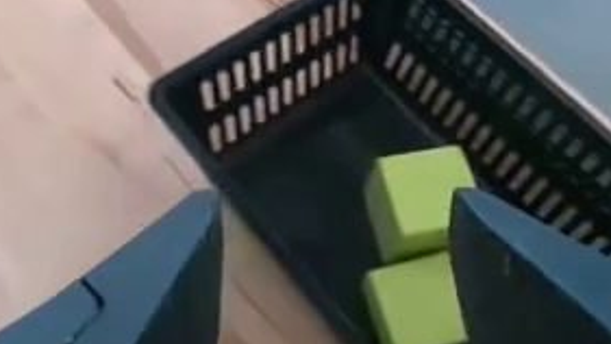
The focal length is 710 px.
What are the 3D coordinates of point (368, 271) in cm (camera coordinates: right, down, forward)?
(2.3, 3.5, 26.3)

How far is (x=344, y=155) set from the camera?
0.931 feet

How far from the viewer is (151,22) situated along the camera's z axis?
30.5 centimetres

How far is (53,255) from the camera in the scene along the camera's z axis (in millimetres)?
253

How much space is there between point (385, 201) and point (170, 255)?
0.556 feet

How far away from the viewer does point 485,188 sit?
285mm

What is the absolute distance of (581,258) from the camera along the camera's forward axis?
0.083 m

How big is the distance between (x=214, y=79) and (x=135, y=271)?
0.547 ft

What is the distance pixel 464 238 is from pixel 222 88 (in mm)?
166

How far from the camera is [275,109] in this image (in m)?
0.282

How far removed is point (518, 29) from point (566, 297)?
1.530 metres

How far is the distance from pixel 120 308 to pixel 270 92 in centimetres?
21.6

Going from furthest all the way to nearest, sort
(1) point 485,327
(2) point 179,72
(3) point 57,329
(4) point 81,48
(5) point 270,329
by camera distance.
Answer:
(4) point 81,48
(5) point 270,329
(2) point 179,72
(1) point 485,327
(3) point 57,329

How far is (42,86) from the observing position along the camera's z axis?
11.16 inches

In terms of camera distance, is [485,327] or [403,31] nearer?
[485,327]

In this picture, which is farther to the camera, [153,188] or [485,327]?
[153,188]

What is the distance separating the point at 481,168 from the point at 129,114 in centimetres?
14.3

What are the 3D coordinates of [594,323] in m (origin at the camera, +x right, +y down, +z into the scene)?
(0.027, 0.014, 0.069)

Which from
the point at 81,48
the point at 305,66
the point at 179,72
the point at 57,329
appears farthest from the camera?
the point at 81,48

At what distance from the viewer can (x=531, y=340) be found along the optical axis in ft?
0.269

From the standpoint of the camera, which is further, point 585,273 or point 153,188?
point 153,188

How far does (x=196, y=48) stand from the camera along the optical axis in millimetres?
300

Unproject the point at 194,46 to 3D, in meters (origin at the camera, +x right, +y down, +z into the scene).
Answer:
(-0.048, -0.054, 0.301)
